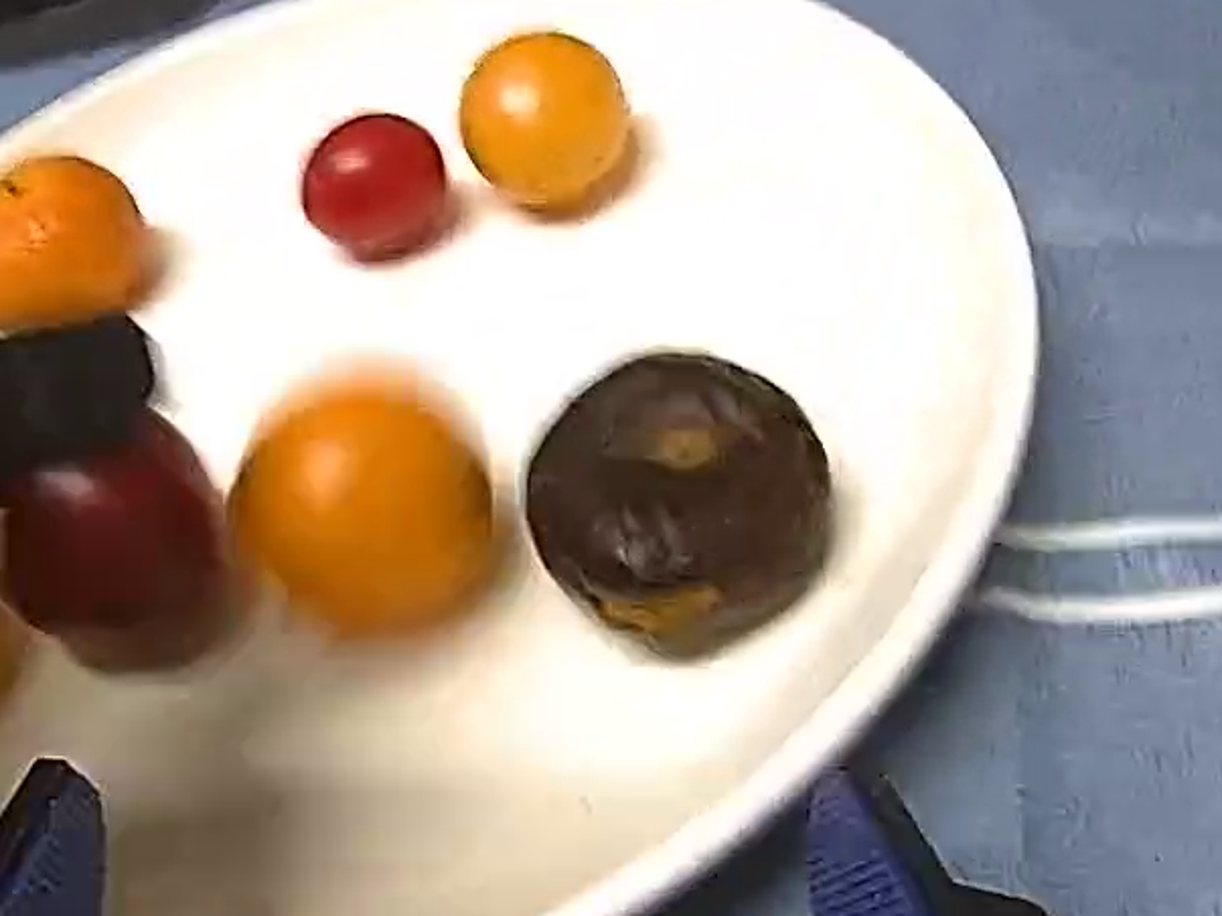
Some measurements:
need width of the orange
4.1 cm.
